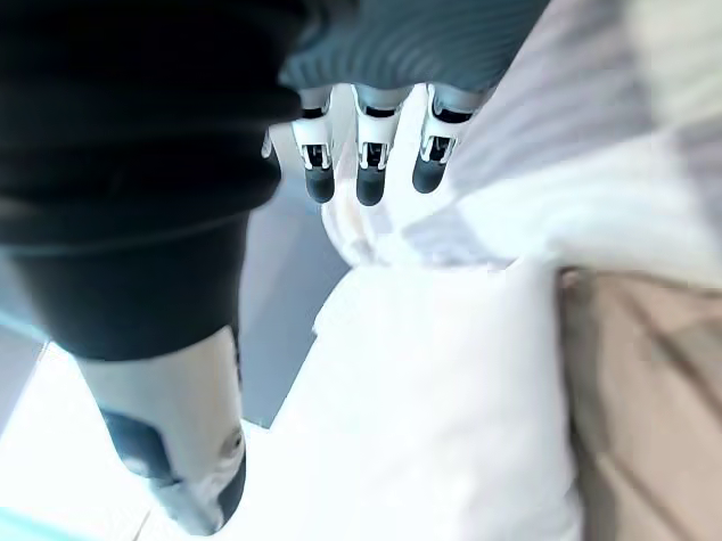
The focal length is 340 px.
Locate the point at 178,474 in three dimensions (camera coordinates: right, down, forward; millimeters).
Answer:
(-35, 39, 64)

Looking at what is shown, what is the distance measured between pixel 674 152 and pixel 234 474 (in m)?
0.176

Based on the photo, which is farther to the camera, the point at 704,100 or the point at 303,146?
the point at 303,146

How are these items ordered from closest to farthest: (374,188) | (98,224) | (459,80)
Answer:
(98,224) < (459,80) < (374,188)

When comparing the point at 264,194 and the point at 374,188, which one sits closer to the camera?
the point at 264,194

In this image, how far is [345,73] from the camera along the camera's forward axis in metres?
0.082

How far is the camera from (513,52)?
0.088 m

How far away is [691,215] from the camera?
0.129m

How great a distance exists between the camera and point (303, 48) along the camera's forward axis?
0.224ft

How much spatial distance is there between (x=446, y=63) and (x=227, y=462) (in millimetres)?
106

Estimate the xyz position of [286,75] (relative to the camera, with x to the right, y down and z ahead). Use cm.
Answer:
(-1.5, -3.9, 7.0)

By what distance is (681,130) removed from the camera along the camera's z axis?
0.415 ft

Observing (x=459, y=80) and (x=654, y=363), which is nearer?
(x=459, y=80)

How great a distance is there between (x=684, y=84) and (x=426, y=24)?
0.372 ft

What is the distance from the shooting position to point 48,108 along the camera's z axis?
0.124 feet

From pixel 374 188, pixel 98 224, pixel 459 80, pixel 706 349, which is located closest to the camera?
pixel 98 224

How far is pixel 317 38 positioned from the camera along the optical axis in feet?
0.224

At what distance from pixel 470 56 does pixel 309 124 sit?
90mm

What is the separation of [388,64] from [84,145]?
66mm

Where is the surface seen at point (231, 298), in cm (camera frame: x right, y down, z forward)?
(-2.4, 0.5, 6.3)

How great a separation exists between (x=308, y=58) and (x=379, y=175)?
0.418 ft

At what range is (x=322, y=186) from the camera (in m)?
0.203

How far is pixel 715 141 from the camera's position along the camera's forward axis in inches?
4.73
